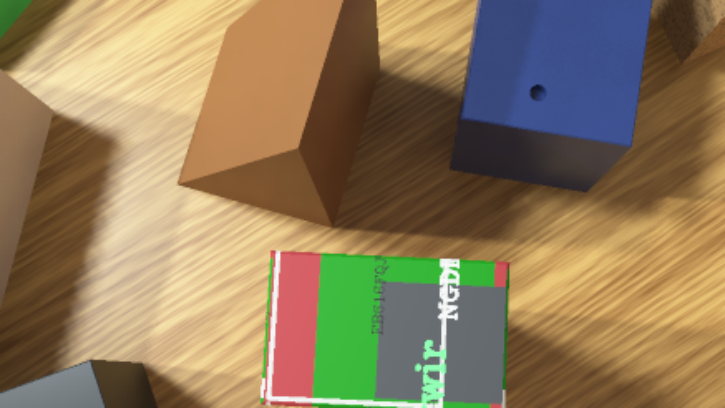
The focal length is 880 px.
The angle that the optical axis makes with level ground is 78 degrees.
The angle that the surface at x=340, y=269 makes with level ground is 0 degrees.
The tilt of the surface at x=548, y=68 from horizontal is 0 degrees.
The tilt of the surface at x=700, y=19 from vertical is 0 degrees.
